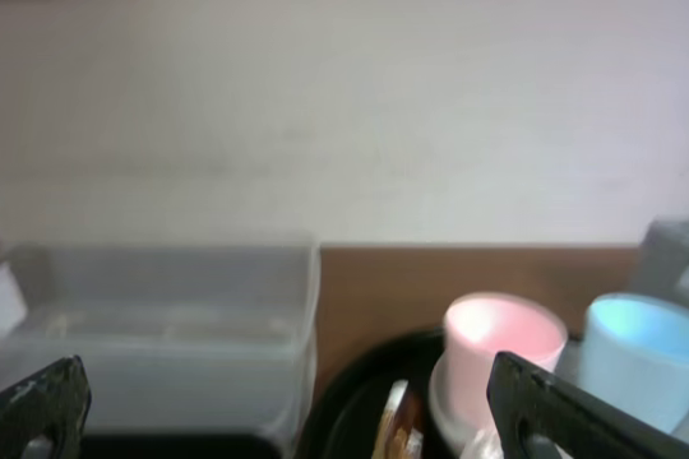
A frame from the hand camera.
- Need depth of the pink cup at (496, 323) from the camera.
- 319 mm.
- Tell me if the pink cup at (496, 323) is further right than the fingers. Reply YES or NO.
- YES.
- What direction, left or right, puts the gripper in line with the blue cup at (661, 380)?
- Right.
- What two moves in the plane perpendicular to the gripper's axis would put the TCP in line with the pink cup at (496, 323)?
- Right 159 mm / down 133 mm.
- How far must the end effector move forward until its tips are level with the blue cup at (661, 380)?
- 126 mm.
